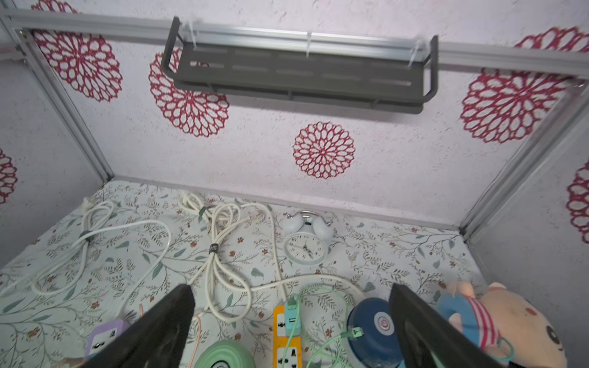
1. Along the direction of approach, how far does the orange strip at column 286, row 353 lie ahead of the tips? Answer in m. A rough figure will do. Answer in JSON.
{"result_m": 0.13}
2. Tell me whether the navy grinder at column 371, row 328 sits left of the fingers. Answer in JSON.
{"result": false}
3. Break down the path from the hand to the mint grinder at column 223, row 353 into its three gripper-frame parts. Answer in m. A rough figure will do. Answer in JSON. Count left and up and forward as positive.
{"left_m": 0.10, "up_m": -0.24, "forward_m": 0.09}
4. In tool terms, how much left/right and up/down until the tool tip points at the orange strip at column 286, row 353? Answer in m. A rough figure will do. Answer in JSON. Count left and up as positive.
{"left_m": 0.01, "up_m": -0.32}
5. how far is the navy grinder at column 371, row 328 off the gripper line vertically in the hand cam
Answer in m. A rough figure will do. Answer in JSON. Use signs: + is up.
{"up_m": -0.24}
